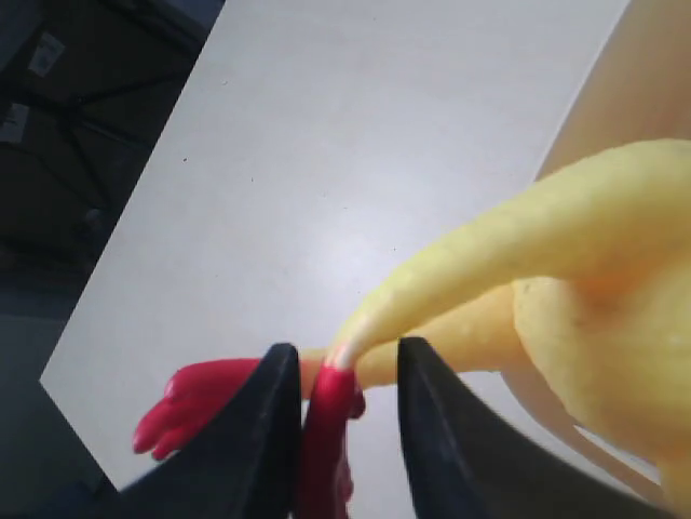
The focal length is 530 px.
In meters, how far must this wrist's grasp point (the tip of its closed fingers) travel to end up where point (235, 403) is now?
0.036

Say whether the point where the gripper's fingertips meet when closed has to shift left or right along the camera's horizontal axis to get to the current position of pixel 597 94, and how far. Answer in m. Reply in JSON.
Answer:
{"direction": "right", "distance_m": 0.116}

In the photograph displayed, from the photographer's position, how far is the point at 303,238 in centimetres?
47.3

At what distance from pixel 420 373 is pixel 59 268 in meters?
1.791

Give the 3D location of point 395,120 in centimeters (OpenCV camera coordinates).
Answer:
(4.4, -10.0, 45.3)

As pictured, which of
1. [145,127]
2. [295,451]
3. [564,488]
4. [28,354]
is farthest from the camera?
[145,127]

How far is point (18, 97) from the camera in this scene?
4.558ft

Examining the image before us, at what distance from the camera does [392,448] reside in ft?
1.241

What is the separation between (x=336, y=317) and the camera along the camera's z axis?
0.432 m

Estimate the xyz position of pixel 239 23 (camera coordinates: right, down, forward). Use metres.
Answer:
(-0.119, -0.244, 0.611)

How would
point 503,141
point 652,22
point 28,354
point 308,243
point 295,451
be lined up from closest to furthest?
point 295,451 < point 652,22 < point 503,141 < point 308,243 < point 28,354

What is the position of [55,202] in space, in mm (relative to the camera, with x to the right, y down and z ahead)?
(-846, -102, 1576)

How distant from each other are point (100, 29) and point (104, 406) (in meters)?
1.741

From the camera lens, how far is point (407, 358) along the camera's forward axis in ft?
0.349

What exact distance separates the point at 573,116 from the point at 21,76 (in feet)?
6.430

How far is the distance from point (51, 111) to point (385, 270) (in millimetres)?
1373

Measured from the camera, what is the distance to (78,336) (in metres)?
0.614

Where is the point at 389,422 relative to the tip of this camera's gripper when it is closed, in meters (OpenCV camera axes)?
(0.031, 0.099, 0.265)

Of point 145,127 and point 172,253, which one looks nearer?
point 172,253

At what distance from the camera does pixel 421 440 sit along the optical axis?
0.094 metres

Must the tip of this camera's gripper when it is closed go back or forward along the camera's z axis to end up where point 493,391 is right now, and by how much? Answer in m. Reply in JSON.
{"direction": "forward", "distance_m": 0.226}

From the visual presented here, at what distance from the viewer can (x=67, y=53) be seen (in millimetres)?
1844

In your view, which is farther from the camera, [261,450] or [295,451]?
[295,451]

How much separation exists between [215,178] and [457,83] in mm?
268

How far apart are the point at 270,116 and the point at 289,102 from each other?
25 millimetres

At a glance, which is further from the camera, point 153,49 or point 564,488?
point 153,49

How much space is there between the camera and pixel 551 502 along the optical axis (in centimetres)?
6.0
